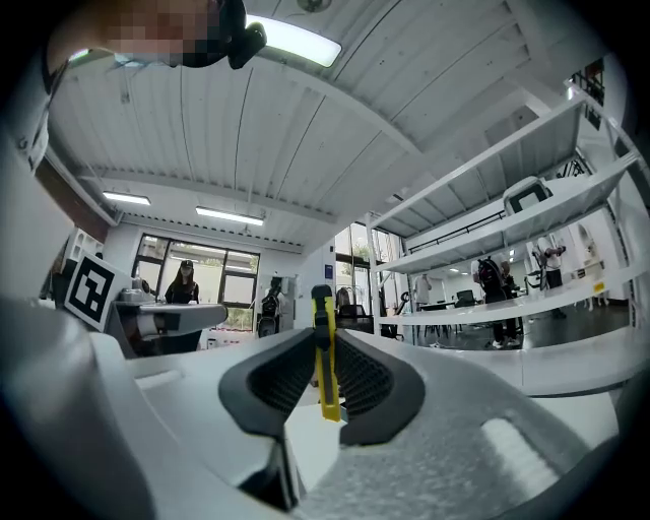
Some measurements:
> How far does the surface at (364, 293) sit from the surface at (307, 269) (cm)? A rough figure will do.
Best guess: 229 cm.
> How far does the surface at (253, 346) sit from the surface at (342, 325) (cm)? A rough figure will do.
Best guess: 192 cm.
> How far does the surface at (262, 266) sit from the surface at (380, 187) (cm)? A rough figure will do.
Best guess: 336 cm.
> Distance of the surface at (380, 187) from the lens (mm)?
Estimated at 2033 mm.
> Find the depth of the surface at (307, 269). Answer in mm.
The camera is 4362 mm from the surface at (307, 269).
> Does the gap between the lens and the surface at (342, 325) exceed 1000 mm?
yep
